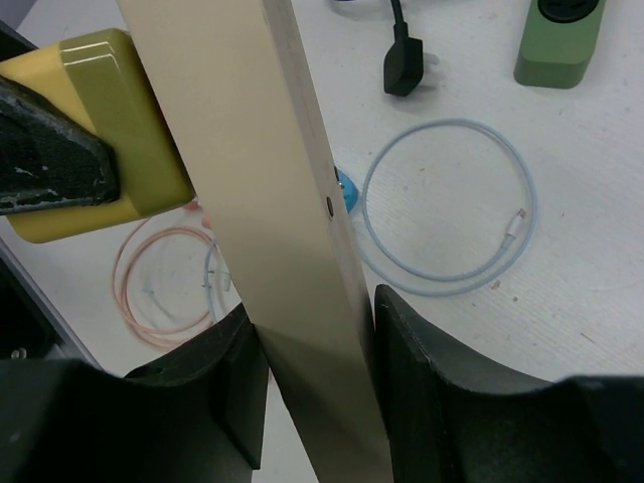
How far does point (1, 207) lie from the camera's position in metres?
0.084

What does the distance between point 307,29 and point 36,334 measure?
38.9 centimetres

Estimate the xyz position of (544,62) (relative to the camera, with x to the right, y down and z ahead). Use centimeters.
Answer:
(14.5, -12.5, 26.3)

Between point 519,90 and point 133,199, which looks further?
point 519,90

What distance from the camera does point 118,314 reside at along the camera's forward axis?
0.365m

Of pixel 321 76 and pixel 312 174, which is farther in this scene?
pixel 321 76

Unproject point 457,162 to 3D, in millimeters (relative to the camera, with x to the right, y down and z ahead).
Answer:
(95, -64, 296)

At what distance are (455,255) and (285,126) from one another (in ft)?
0.745

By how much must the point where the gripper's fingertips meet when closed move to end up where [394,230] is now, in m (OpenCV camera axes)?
(0.051, -0.031, 0.151)

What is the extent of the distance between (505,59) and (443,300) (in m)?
0.189

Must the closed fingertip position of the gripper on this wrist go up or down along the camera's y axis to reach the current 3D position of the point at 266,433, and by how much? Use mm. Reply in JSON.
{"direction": "down", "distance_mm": 18}

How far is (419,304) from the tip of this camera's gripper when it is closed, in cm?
15.3

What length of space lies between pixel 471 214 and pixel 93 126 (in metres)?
0.254

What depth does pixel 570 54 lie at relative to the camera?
0.258 m

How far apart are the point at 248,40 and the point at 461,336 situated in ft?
0.806

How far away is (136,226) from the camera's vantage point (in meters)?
0.376

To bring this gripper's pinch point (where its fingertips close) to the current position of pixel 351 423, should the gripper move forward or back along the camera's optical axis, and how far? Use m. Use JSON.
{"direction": "back", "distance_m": 0.040}

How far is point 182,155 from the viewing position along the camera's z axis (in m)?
0.086

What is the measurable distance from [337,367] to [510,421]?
0.076m

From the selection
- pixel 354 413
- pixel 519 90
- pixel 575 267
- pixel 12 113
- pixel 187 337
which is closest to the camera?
pixel 12 113

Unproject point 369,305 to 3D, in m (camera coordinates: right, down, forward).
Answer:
(0.013, 0.018, 0.126)

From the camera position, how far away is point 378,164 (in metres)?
0.314

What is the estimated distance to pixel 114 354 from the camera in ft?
1.176

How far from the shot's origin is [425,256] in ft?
0.953

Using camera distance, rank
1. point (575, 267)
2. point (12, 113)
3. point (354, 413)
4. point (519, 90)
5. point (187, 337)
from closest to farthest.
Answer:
point (12, 113) → point (354, 413) → point (575, 267) → point (519, 90) → point (187, 337)

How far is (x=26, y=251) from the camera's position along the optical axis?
41.8 cm
